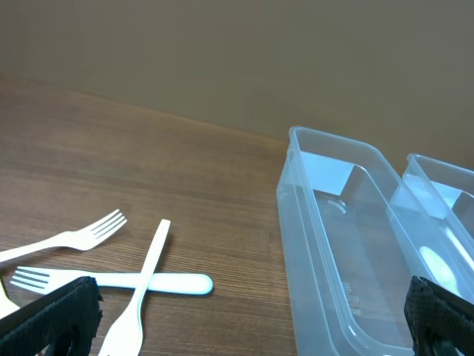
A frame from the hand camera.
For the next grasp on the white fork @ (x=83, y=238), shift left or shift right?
left

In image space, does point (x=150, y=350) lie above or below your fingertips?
below

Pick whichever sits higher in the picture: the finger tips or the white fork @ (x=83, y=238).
the white fork @ (x=83, y=238)

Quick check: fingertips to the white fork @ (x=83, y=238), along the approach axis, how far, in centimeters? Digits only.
17.5

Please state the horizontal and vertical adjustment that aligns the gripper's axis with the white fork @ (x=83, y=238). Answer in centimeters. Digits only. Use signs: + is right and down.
-16.2, 11.2

